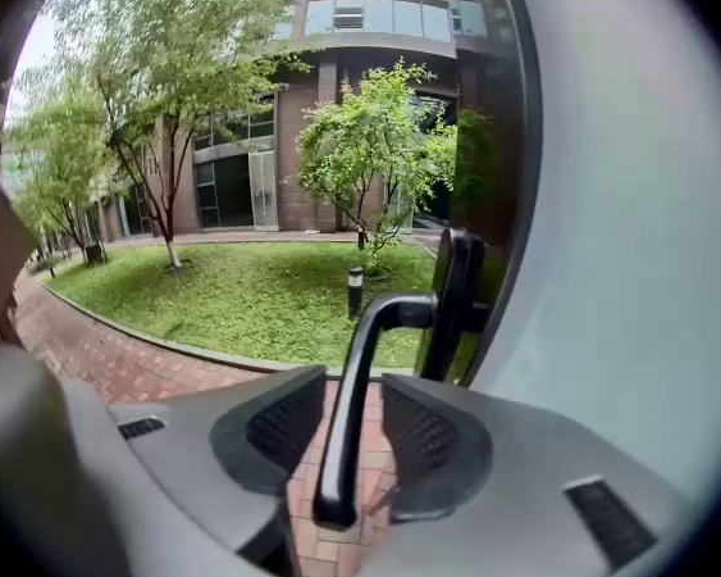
Prompt: Which one's further back, the spot at pixel column 192, row 351 or the spot at pixel column 341, row 260?
Response: The spot at pixel column 341, row 260.

Prompt: Range to the spot at pixel column 186, row 378 in metres?
Response: 1.14 metres.

Prompt: distance from camera to the spot at pixel column 226, row 240 in metres?
Response: 4.63 metres.

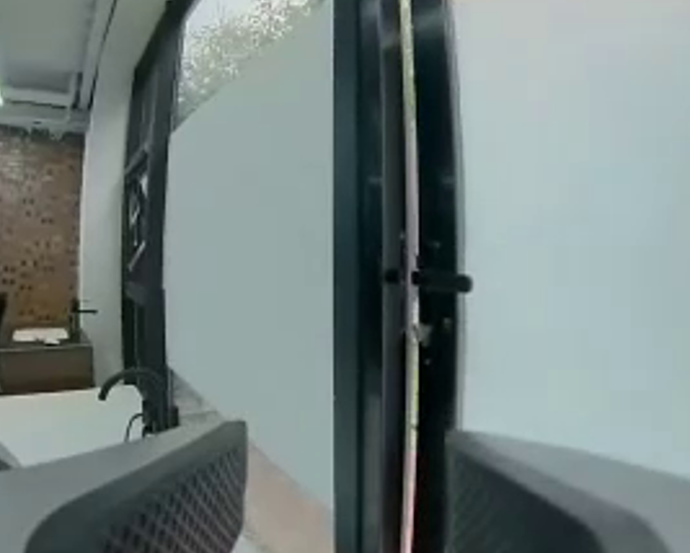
Prompt: Which one's further back, the spot at pixel column 324, row 130 or the spot at pixel column 484, row 267?
Response: The spot at pixel column 324, row 130.

Prompt: Range to the spot at pixel column 505, row 55 in metres?
Response: 0.45 metres.

Prompt: distance from camera to the spot at pixel column 288, row 151 in metres?
Response: 0.85 metres.

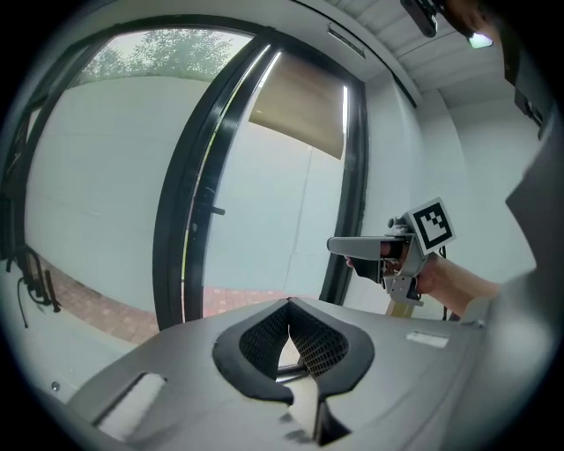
Prompt: Which one's further back, the spot at pixel column 338, row 168 or the spot at pixel column 174, row 190?
Response: The spot at pixel column 338, row 168.

Prompt: Range to the spot at pixel column 309, row 163 in metres?
Response: 0.63 metres.

Prompt: distance from camera to the spot at pixel column 316, row 293 in metres?
Response: 0.70 metres.

